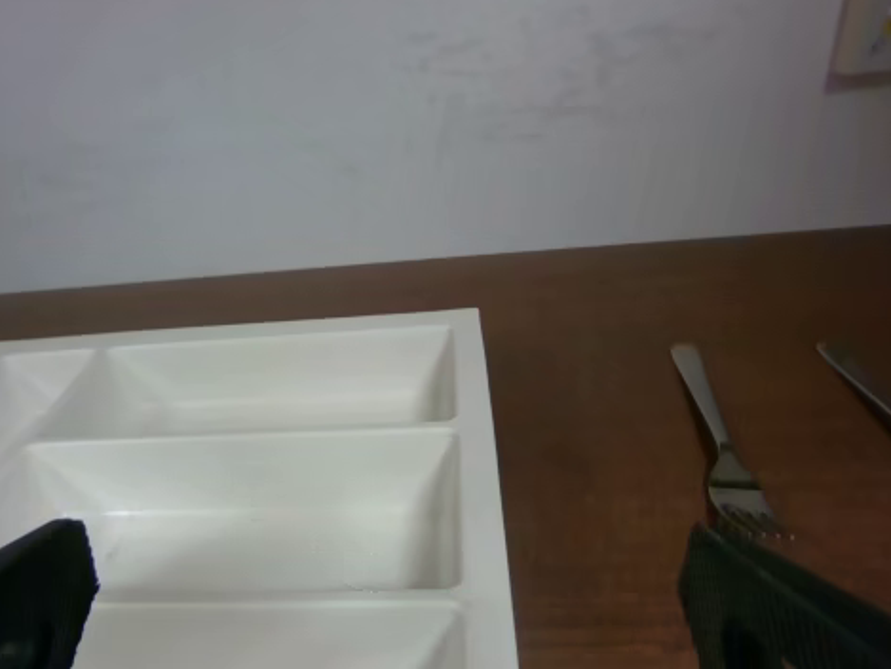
TCP to the metal handle at column 838, row 358 along tool axis	28.5 cm.
lateral gap to the metal handle at column 838, row 358	Right by 29.8 cm.
